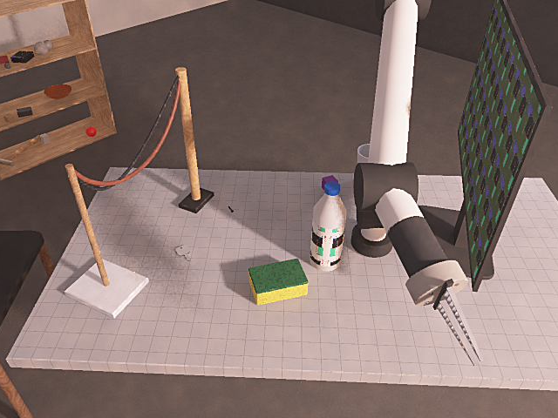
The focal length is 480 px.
Quick one: the monitor at pixel (493, 146) nearer the lens than the spot at pixel (448, 211)? Return a boolean.
True
Let me know whether the spot at pixel (194, 199) is farther from the camera than 70 cm. Return a boolean.
True
Estimate, in the real 3D scene, the distance from the spot at pixel (384, 35) to the spot at pixel (341, 231). A rough figure will do.
Approximately 38 cm.
Q: distance between the monitor at pixel (493, 146) and the bottle at pixel (328, 229)? A rough figure will do.
Approximately 33 cm.
